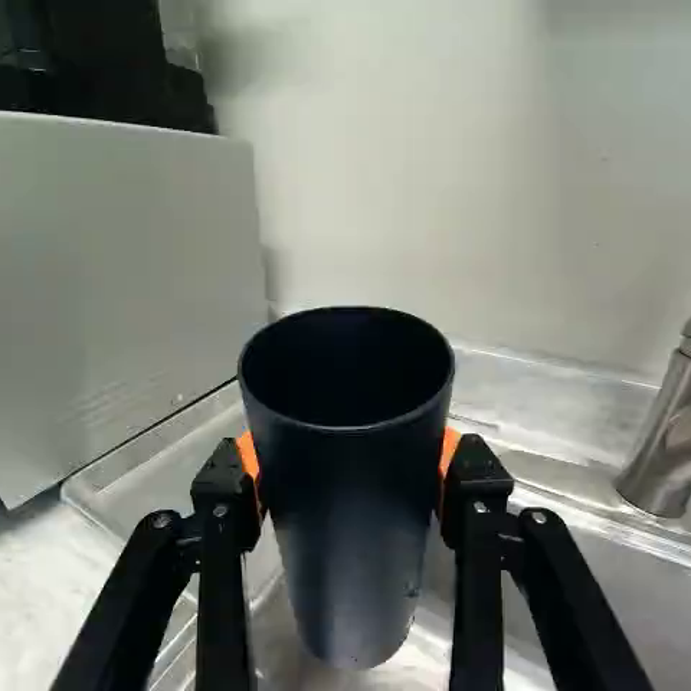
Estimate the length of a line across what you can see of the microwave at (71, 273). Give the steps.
Real size ≈ 30.3 cm
Edges: (71, 118), (71, 472)
Size in the image = 472 − 118 = 354 px
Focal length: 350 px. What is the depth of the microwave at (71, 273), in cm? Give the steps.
Distance from the camera = focal length × real size / size in the image = 350 × 30.3 / 354 = 30.0 cm
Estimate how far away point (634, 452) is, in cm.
31.2
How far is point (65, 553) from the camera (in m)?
0.283
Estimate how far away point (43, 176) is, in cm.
25.4
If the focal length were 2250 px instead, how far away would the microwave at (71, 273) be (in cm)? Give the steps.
Distance from the camera = focal length × real size / size in the image = 2250 × 30.3 / 354 = 192.6 cm
